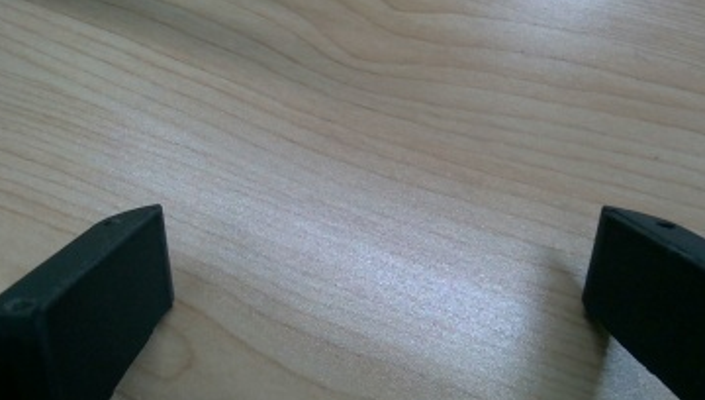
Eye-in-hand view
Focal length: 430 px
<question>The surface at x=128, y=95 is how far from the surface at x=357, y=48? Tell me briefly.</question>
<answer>Somewhere around 6.9 cm.</answer>
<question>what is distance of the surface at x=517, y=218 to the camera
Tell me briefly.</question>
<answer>Maybe 10.7 cm.</answer>
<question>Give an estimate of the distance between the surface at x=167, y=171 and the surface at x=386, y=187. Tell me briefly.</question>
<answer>About 5.7 cm, straight-line.</answer>
